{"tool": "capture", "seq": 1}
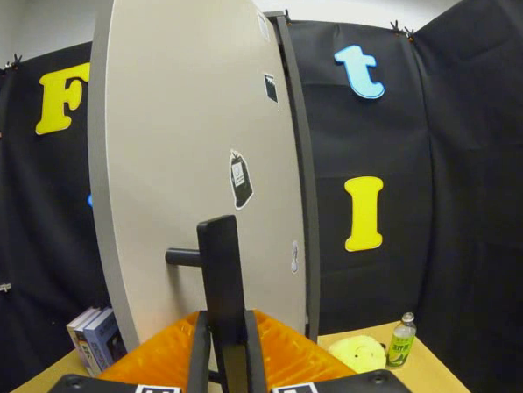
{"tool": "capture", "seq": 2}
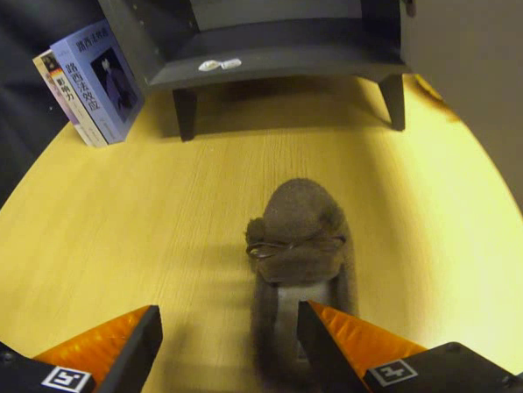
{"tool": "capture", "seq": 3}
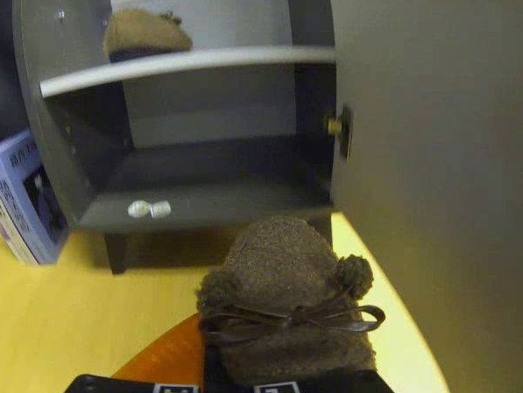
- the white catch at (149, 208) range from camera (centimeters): 34
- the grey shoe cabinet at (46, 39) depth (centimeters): 22
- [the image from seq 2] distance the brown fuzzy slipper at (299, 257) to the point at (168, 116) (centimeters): 42
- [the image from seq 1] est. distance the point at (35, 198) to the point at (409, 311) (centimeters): 165
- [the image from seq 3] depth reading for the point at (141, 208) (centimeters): 34
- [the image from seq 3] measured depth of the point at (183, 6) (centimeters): 41
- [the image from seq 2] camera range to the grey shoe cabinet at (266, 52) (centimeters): 35
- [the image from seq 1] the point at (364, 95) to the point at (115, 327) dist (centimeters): 122
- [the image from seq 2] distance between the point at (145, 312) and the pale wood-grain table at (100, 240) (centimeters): 26
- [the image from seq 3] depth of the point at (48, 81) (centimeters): 23
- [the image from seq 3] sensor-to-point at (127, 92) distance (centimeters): 49
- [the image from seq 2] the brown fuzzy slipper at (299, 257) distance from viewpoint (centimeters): 24
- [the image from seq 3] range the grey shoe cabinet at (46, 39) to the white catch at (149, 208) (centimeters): 29
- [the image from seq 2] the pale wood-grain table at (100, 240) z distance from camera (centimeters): 34
